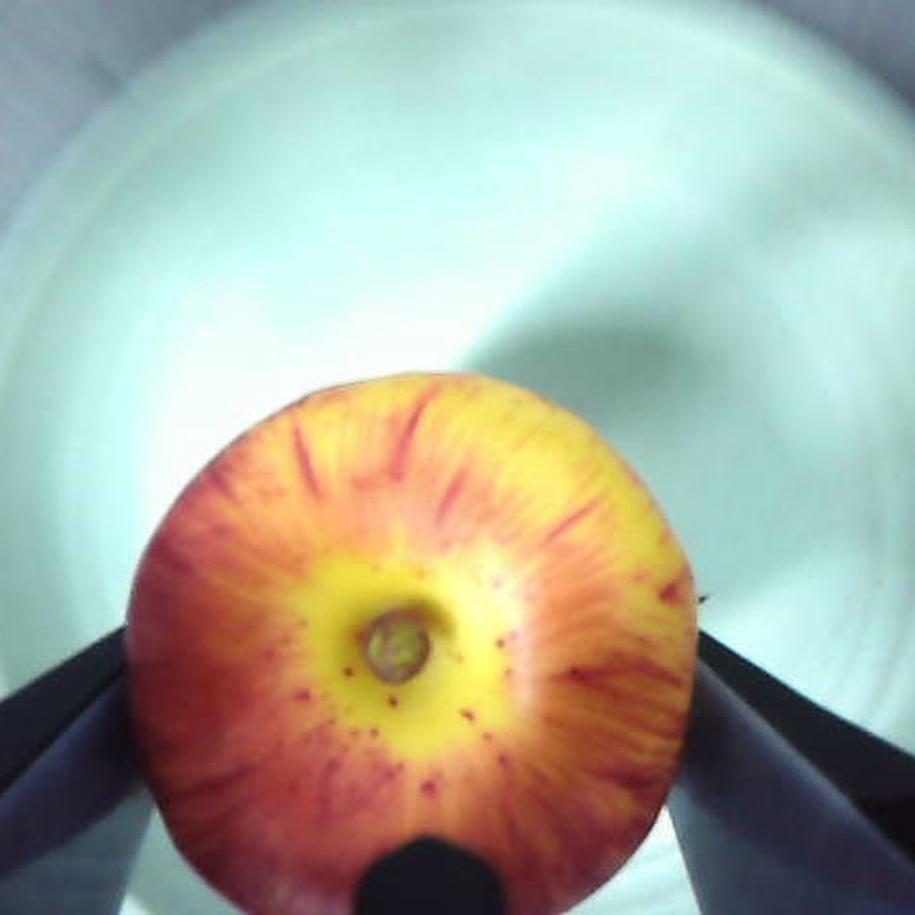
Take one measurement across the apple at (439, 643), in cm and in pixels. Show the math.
Real span ≈ 6.2 cm
Endpoints: (126, 646), (694, 641)
Apparent span = √((694 − 126)² + (646 − 641)²) = 568 px
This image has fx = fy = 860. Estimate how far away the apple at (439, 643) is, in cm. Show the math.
Distance = focal length × real span / apparent span = 860 × 6.2 / 568 = 9.4 cm
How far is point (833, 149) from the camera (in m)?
0.157
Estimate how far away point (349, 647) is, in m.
0.087
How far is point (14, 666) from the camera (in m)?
0.177
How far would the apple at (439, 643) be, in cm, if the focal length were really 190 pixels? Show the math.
Distance = focal length × real span / apparent span = 190 × 6.2 / 568 = 2.1 cm
